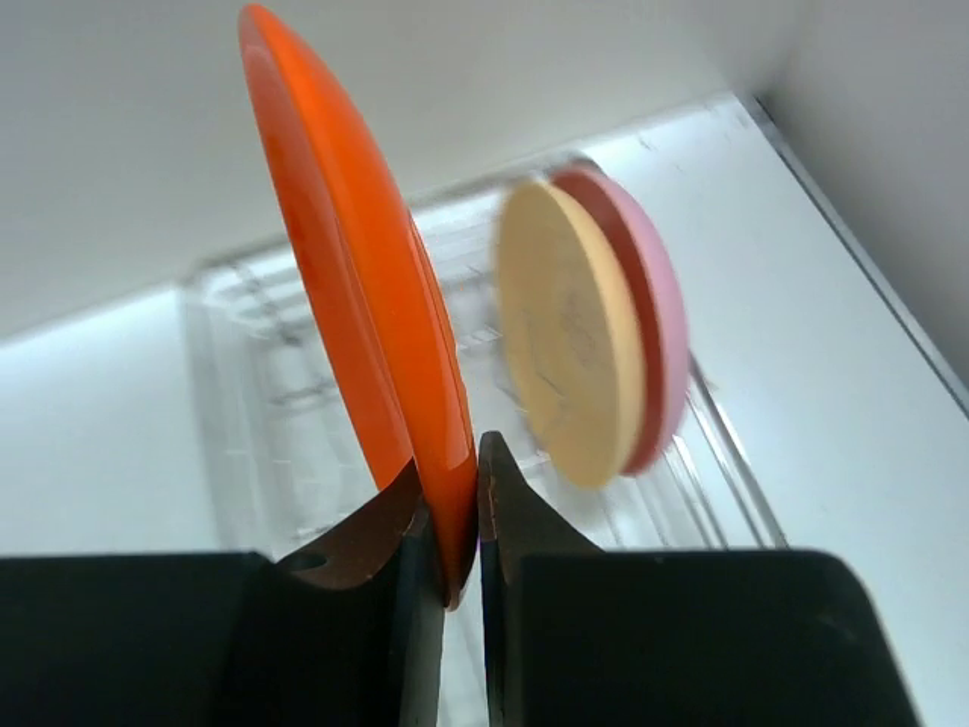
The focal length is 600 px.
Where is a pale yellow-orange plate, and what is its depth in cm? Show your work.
Pixel: (573, 349)
Edge pixels: (545, 184), (596, 487)
Size in pixels = sqrt((596 - 545)^2 + (487 - 184)^2) = 307 px
Real size ≈ 17.9 cm
Distance = focal length * real size / size in pixels = 600 * 17.9 / 307 = 35.0 cm
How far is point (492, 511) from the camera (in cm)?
9.3
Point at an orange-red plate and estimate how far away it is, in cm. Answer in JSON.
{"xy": [361, 258], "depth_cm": 9.3}
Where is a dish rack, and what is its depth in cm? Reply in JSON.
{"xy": [288, 468], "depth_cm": 46.9}
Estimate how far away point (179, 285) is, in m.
0.54
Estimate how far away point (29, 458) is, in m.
0.48
